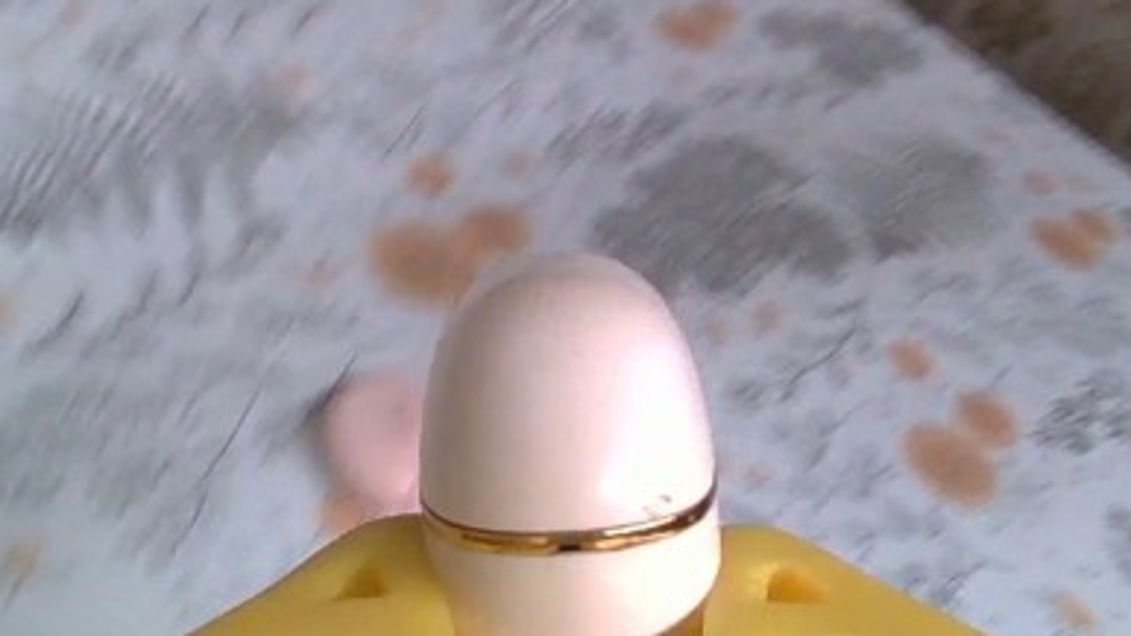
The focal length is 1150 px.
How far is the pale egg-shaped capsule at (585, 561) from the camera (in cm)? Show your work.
Real size ≈ 1.9 cm
Edge pixels: (437, 572), (718, 553)
Apparent size = sqrt((718 - 437)^2 + (572 - 553)^2) = 282 px
Depth = focal length * real size / apparent size = 1150 * 1.9 / 282 = 7.7 cm
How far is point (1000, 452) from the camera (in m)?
0.47
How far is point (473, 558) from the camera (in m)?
0.07
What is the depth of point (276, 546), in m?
0.33
